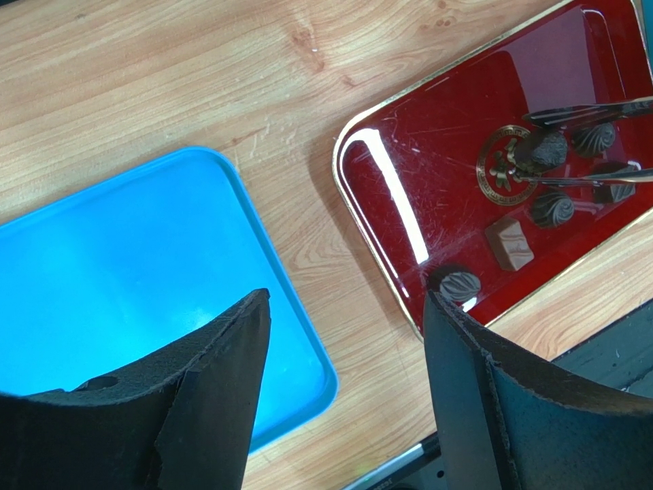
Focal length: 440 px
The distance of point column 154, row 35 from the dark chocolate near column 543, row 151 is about ten inches.
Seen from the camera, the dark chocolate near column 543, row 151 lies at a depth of eleven inches.
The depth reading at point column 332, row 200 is eleven inches.
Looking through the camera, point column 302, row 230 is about eleven inches away.
